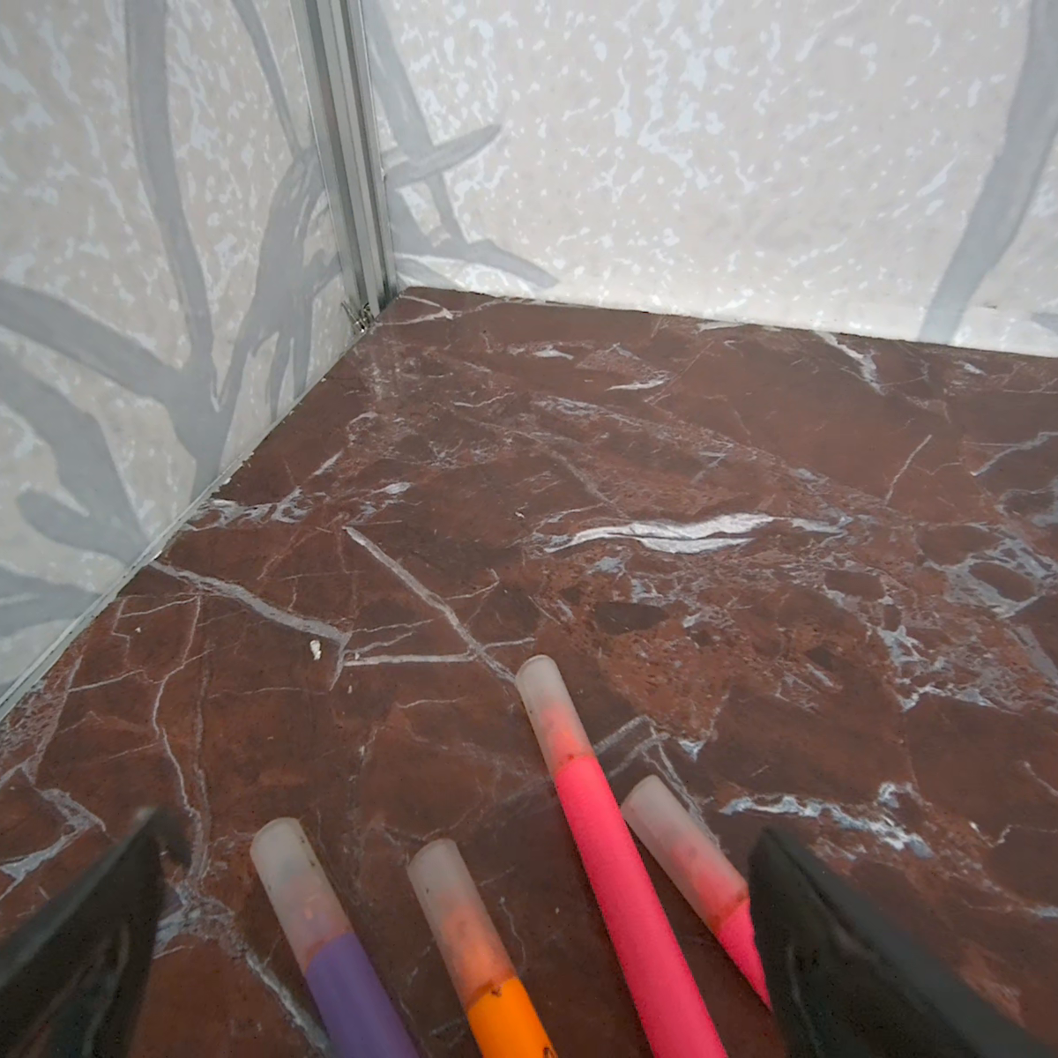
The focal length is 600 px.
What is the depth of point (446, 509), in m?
0.279
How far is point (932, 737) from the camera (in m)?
0.189
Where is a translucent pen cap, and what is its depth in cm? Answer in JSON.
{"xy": [548, 715], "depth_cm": 19.1}
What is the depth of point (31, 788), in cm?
20.0
